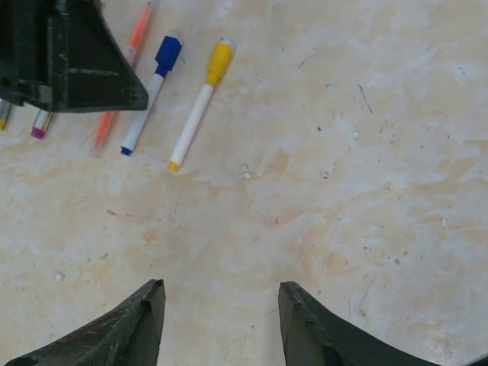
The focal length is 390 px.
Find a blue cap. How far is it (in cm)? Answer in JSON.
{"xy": [168, 52], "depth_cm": 31.7}
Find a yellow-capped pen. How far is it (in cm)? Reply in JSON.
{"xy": [222, 55], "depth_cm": 30.4}
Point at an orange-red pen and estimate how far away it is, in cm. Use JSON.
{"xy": [139, 30], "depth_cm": 33.7}
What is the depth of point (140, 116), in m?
0.322
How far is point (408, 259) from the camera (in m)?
0.251
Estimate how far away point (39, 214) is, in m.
0.332
